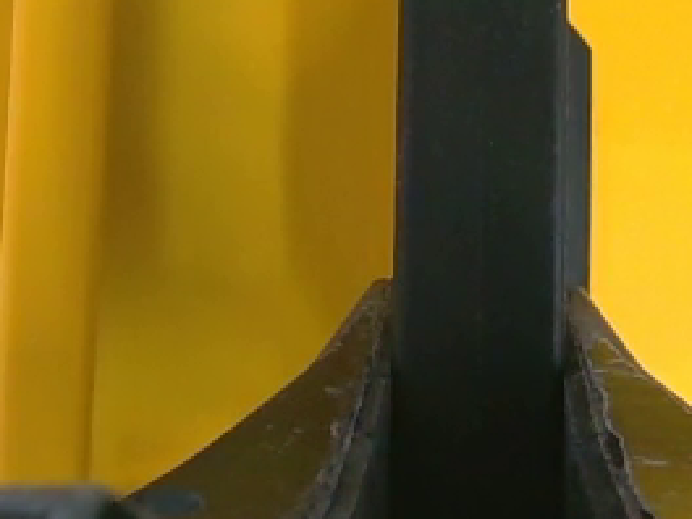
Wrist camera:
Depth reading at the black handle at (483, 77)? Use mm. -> 117 millimetres.
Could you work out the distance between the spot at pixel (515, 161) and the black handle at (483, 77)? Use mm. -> 11 millimetres.
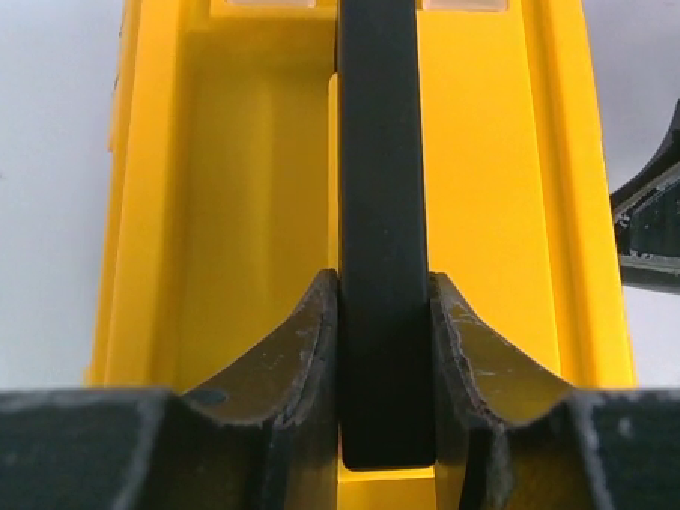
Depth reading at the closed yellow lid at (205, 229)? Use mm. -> 179 millimetres.
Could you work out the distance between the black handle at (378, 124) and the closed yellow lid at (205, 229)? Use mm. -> 73 millimetres.
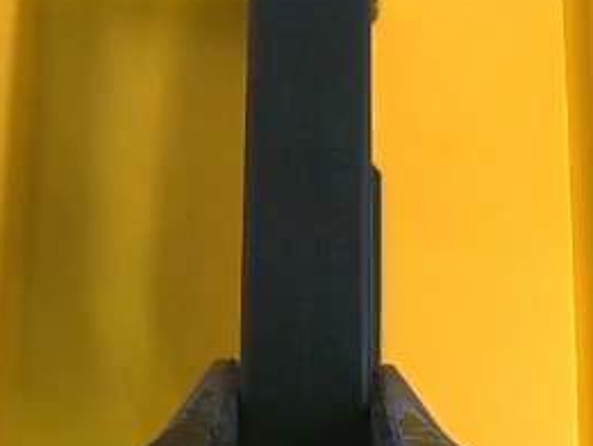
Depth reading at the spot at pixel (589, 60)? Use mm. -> 183 millimetres.
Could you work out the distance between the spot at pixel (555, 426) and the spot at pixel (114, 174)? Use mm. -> 98 millimetres.
